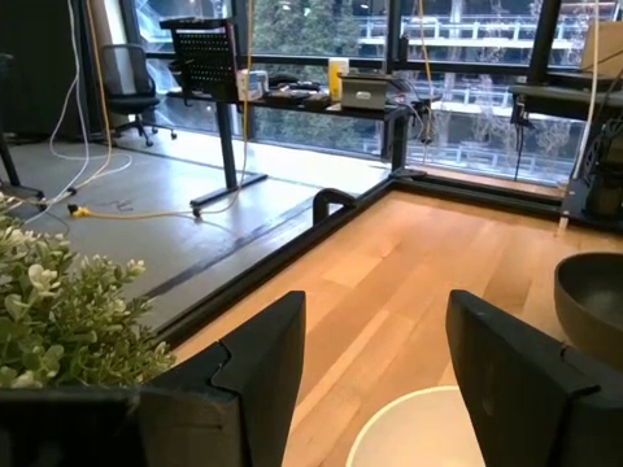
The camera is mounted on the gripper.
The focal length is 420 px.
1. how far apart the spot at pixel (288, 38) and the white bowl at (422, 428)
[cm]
distance from the spot at pixel (288, 38) to the white bowl at (422, 428) is roughly 349 centimeters
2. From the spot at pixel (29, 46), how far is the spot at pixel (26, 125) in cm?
In the real scene, the spot at pixel (29, 46) and the spot at pixel (26, 125) are separated by 64 centimeters, point to point.
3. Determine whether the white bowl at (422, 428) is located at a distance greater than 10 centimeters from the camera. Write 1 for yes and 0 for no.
1
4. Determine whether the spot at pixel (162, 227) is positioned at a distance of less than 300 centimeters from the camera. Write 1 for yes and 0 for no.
1
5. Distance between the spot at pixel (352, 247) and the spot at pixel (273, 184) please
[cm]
From the spot at pixel (352, 247) to the spot at pixel (273, 184) it is 263 centimeters.
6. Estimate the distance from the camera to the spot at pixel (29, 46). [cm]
The photo places the spot at pixel (29, 46) at a depth of 337 centimeters.
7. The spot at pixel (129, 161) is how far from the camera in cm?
The spot at pixel (129, 161) lies at roughly 365 centimeters from the camera.
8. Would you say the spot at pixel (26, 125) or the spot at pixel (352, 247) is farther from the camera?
Of the spot at pixel (26, 125) and the spot at pixel (352, 247), the camera is farther from the spot at pixel (26, 125).
